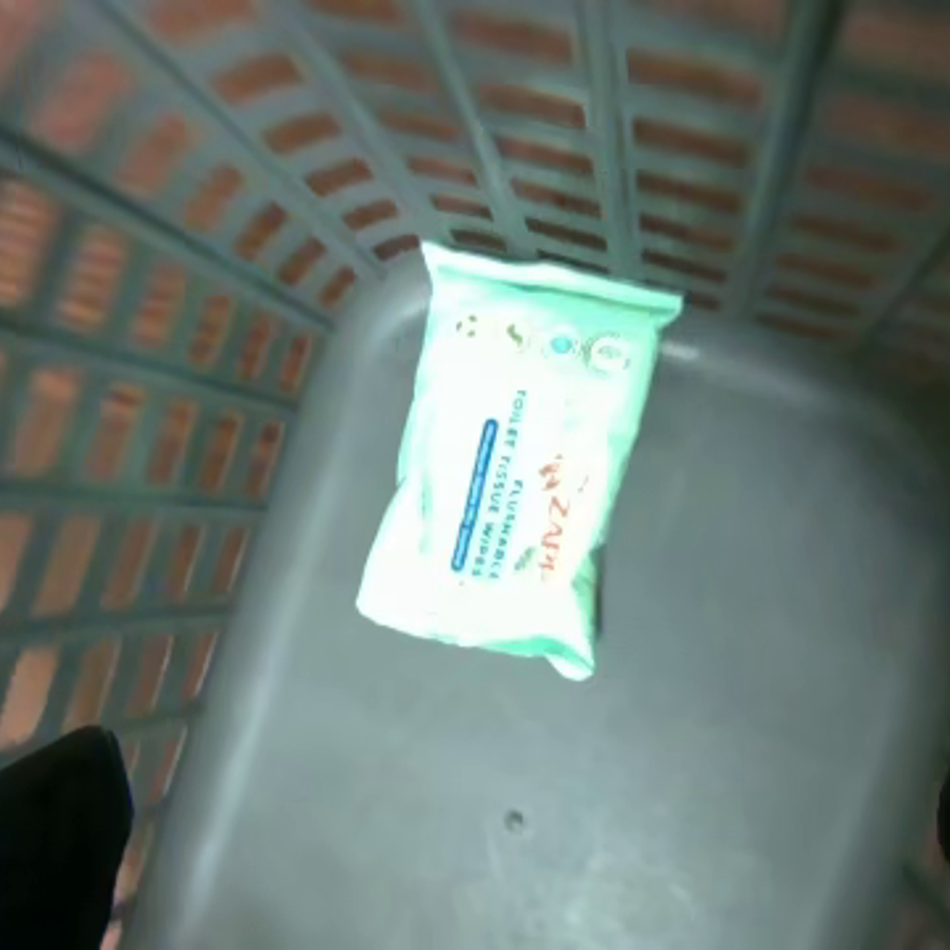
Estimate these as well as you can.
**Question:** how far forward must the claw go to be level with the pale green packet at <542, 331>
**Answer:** ~18.9 centimetres.

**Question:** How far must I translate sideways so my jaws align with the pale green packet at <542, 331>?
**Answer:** 0.5 centimetres right.

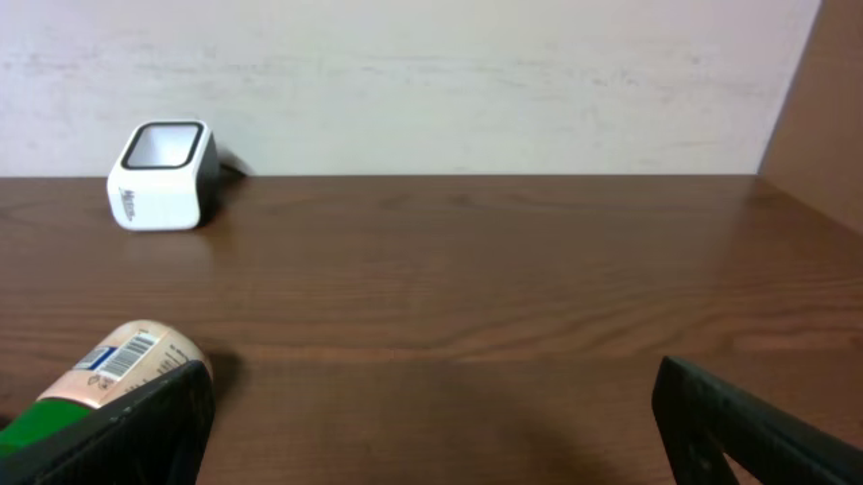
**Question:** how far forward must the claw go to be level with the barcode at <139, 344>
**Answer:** ~11.8 centimetres.

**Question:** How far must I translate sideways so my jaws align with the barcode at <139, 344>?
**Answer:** 15.7 centimetres left.

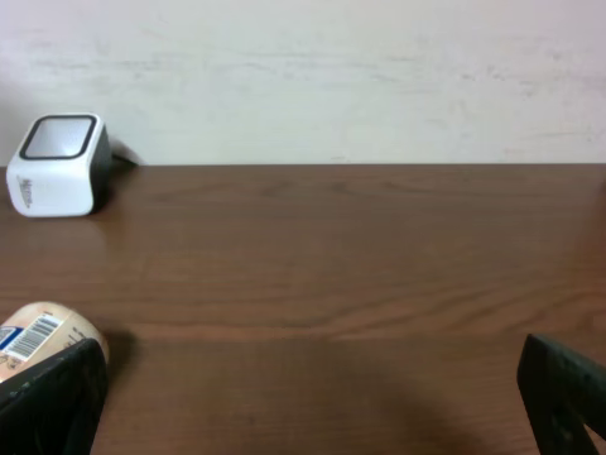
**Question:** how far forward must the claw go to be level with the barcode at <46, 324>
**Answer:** ~11.9 centimetres.

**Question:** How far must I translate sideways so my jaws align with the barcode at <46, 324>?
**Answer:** 15.3 centimetres left.

